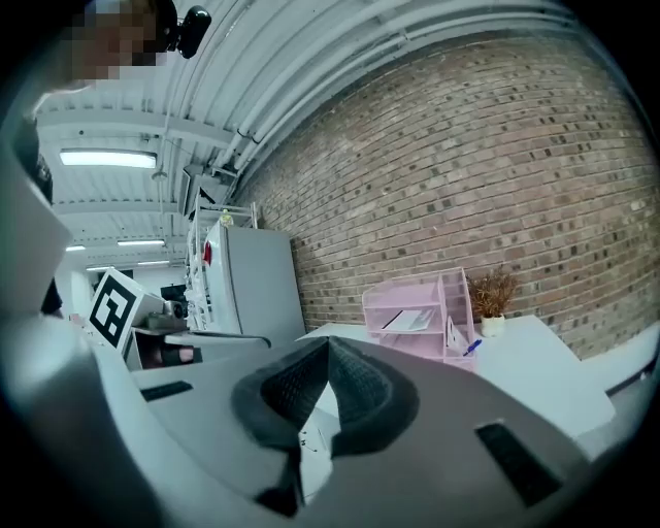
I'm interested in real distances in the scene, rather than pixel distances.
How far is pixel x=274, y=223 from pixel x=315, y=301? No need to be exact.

838 millimeters

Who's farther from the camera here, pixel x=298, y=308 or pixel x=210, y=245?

Pixel x=298, y=308

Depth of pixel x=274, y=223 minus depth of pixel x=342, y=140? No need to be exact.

518 millimeters

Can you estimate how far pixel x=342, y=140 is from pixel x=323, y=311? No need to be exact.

1228 millimeters

